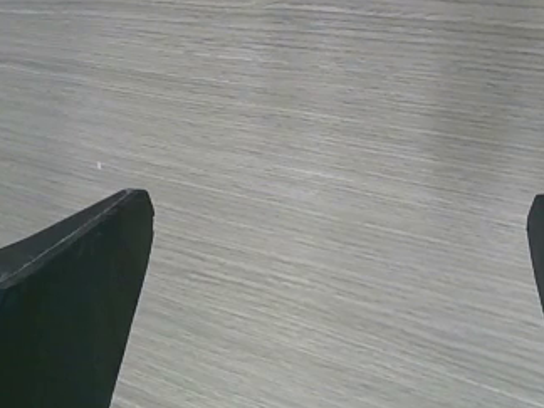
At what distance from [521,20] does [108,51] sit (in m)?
0.240

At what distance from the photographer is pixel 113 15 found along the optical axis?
38.8 cm

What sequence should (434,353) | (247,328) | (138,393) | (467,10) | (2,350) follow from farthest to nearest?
(138,393) > (247,328) > (434,353) > (467,10) > (2,350)

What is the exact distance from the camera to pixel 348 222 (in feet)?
1.090

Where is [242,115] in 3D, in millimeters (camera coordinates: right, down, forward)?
(-15, -48, 354)

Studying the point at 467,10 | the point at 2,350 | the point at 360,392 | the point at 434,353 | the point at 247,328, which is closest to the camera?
the point at 2,350

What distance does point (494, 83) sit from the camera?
0.281 m

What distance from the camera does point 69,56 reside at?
41.1cm

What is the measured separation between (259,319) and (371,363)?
2.66 inches

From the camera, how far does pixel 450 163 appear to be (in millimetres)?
299

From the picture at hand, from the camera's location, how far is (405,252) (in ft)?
1.048

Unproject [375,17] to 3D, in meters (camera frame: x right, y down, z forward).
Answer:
(0.049, -0.089, 0.305)

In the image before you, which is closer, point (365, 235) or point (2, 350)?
point (2, 350)

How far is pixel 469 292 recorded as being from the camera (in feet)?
1.005

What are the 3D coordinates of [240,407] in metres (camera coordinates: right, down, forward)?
(-0.016, 0.113, 0.390)

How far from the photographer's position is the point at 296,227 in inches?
13.73

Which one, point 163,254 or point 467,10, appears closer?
point 467,10

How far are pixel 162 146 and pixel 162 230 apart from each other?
4.9cm

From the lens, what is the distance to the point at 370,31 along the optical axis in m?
0.307

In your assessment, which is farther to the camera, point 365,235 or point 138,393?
point 138,393

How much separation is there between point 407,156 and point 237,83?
0.334 feet

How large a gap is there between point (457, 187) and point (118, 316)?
0.201 meters

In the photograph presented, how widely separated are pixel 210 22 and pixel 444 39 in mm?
131
